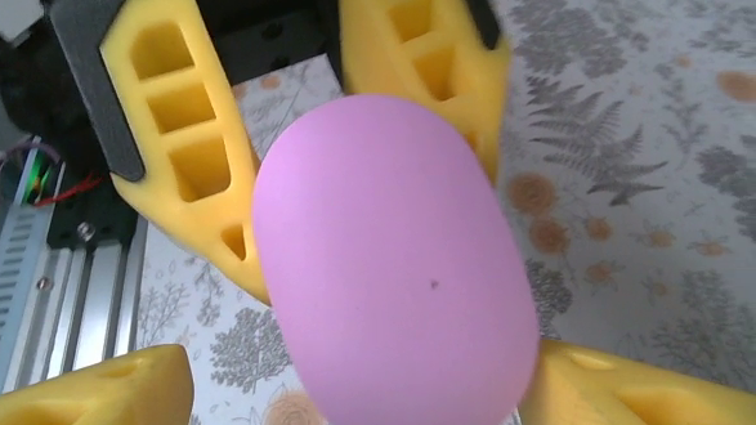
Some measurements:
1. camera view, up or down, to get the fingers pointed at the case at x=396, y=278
up
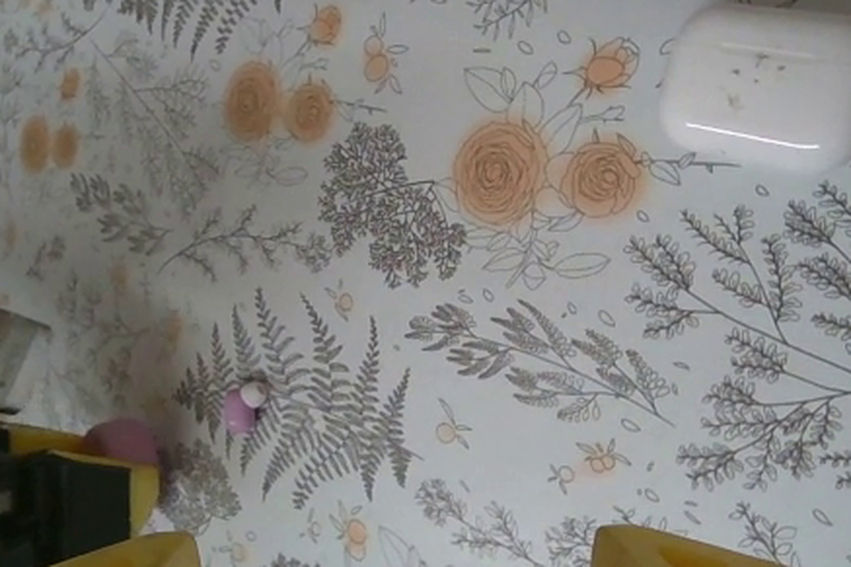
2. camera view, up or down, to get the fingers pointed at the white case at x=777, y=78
up
